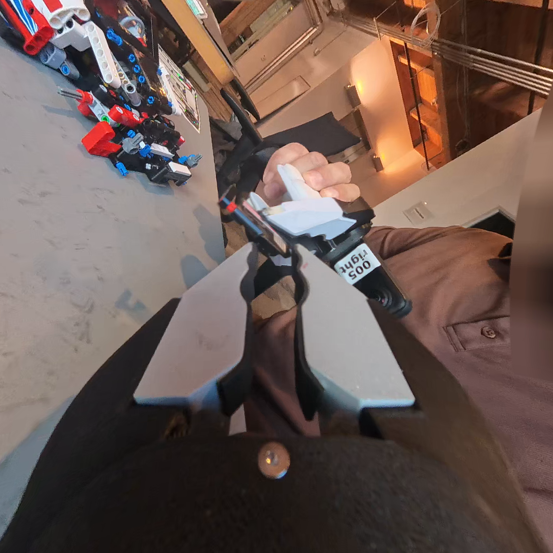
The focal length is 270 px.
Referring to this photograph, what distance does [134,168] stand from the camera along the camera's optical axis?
21.1 cm

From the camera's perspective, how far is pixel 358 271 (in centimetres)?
26.8

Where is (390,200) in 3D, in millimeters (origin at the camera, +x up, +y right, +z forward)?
(887, 1313, 3082)

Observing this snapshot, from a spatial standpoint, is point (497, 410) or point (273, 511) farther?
point (497, 410)

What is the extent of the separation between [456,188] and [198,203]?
320.4cm

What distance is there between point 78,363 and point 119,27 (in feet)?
0.787

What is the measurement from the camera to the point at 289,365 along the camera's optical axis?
284mm

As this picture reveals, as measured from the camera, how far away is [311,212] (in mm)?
160

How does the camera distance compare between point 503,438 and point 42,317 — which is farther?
point 503,438

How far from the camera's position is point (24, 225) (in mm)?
121

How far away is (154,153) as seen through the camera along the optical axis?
0.222 metres

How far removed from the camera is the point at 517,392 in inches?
8.94

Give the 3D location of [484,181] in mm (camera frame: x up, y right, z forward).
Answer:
(926, 2016, 2596)

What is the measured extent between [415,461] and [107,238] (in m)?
0.174

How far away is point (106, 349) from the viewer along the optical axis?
0.125 meters

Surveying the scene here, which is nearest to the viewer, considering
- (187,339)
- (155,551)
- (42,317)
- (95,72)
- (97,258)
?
(155,551)

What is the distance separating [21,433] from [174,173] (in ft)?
0.626

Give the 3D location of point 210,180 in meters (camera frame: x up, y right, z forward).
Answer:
(0.127, -0.087, 0.352)

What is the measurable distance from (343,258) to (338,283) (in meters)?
0.187

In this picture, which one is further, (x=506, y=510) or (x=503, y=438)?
(x=503, y=438)

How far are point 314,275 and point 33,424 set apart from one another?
0.359 ft

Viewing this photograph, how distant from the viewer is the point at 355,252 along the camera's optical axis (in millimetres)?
275

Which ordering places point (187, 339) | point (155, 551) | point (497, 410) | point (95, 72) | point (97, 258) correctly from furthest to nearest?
point (497, 410)
point (95, 72)
point (97, 258)
point (187, 339)
point (155, 551)
